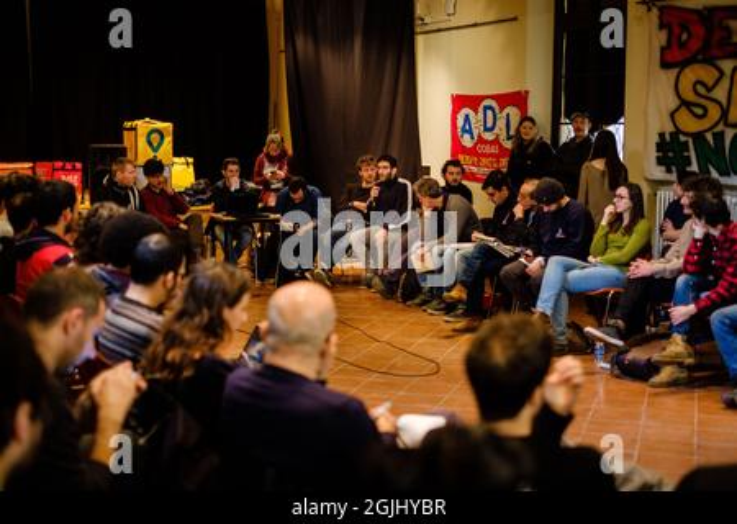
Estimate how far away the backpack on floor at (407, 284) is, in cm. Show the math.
Edge pixels: (407, 269), (406, 302)
True size ~ 25.6 cm
Apparent size = sqrt((407 - 406)**2 + (302 - 269)**2) = 33 px
Focal length ~ 1030 px
Distance = focal length * true size / apparent size = 1030 * 25.6 / 33 = 799.0 cm
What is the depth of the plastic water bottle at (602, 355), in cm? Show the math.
Edge pixels: (597, 341), (604, 370)
True size ~ 17.2 cm
Apparent size = sqrt((604 - 597)**2 + (370 - 341)**2) = 30 px
Distance = focal length * true size / apparent size = 1030 * 17.2 / 30 = 590.5 cm
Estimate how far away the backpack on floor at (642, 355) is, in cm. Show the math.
Edge pixels: (611, 372), (669, 336)
True size ~ 37.1 cm
Apparent size = sqrt((669 - 611)**2 + (372 - 336)**2) = 68 px
Distance = focal length * true size / apparent size = 1030 * 37.1 / 68 = 562.0 cm
